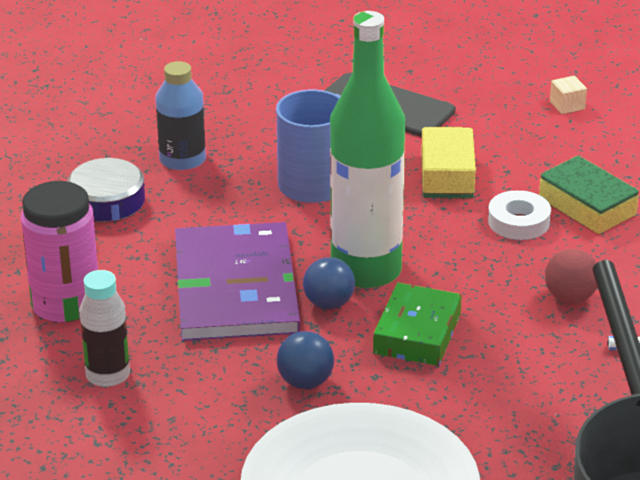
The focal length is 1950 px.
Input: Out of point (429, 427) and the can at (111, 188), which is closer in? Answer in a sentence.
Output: Point (429, 427) is closer to the camera.
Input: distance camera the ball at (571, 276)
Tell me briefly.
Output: Approximately 1.99 m.
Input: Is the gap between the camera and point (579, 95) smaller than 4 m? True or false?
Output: True.
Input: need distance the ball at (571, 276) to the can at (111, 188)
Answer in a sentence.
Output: My estimate is 0.52 m.
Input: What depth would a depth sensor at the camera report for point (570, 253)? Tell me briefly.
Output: About 2.00 m from the camera.
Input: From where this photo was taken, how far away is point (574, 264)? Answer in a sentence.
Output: It's about 1.99 m away.
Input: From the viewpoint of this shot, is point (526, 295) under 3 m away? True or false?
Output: True.
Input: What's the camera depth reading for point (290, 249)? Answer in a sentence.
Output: The camera is 2.10 m from point (290, 249).
